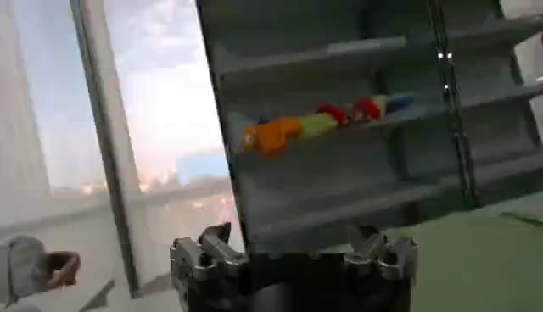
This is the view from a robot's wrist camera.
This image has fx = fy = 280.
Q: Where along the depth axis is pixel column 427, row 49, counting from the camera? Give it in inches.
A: I'd say 46.5 in.
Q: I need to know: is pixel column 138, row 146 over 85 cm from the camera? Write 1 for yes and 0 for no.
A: 1
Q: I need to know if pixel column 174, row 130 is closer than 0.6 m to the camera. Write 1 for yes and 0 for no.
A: 0
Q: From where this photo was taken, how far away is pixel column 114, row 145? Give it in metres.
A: Pixel column 114, row 145 sits about 1.131 m away.
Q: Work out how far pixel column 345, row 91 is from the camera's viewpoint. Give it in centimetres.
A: Estimated at 121.3 cm.
